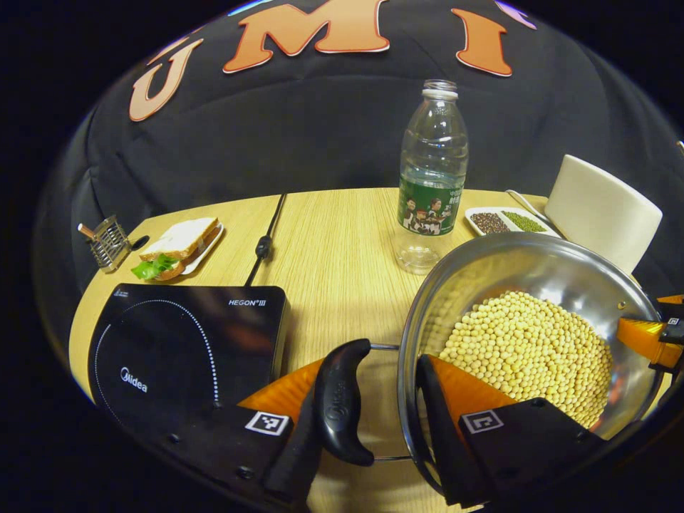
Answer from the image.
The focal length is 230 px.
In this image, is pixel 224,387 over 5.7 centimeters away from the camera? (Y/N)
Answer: Y.
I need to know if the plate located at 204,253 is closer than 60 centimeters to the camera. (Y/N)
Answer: Y.
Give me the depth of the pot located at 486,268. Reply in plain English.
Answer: Roughly 16.9 centimeters from the viewpoint.
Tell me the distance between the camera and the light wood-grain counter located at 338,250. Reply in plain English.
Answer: It's 29.7 centimeters away.
